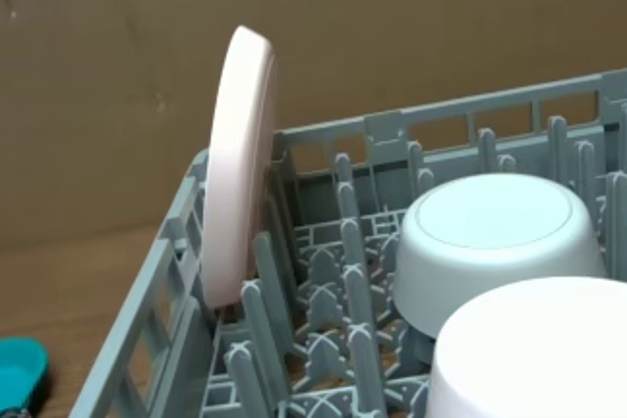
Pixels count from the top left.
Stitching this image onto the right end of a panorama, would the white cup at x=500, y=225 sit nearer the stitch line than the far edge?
No
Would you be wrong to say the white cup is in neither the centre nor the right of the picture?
Yes
